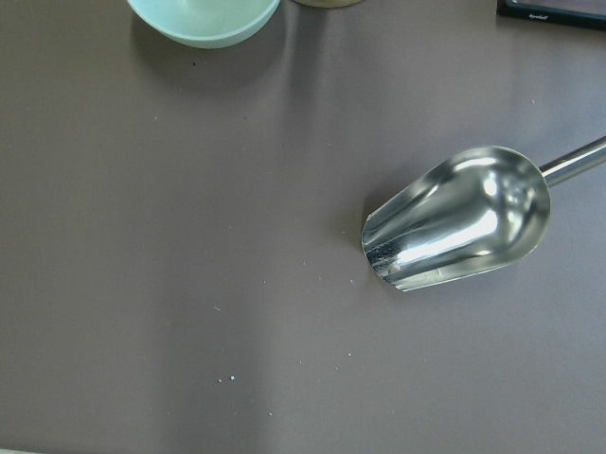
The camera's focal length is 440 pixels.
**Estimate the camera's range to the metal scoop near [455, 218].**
Around 0.355 meters

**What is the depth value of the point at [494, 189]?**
Around 0.349 meters

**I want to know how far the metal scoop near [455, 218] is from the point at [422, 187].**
Around 0.037 meters

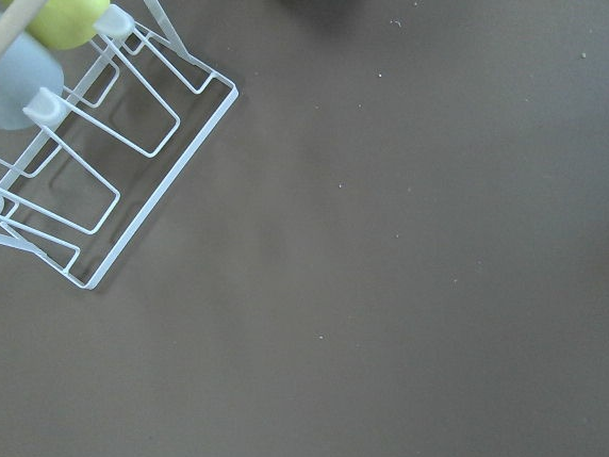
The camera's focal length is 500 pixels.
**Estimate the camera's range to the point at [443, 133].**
Around 0.446 meters

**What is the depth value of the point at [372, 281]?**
Around 0.423 meters

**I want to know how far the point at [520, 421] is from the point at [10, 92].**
Around 0.458 meters

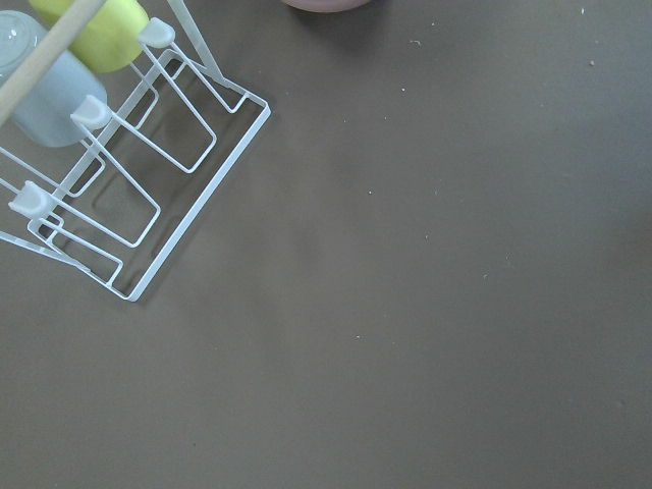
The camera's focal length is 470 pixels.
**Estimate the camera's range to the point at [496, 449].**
Around 0.377 meters

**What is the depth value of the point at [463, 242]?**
Around 0.422 meters

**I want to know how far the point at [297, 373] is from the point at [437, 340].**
Around 0.123 meters

